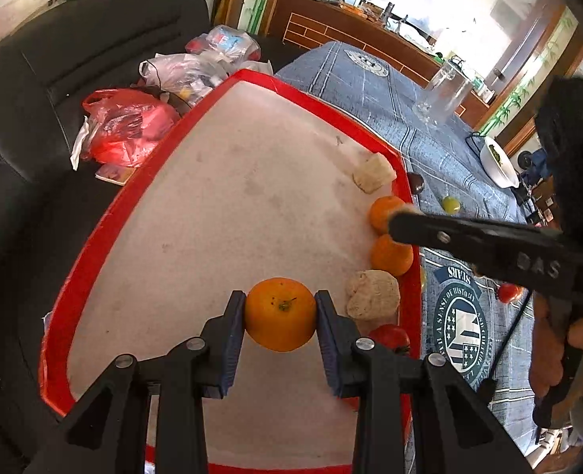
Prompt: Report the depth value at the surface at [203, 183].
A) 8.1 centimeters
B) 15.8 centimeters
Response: B

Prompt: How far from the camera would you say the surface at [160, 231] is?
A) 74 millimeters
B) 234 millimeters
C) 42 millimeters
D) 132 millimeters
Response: D

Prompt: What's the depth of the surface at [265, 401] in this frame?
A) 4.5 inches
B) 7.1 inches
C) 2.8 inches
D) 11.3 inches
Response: A

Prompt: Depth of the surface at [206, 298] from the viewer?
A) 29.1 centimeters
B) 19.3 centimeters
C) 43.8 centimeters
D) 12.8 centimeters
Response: D

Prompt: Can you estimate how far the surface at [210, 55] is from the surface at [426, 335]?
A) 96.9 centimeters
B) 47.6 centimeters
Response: A

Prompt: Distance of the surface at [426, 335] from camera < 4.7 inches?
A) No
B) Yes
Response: A

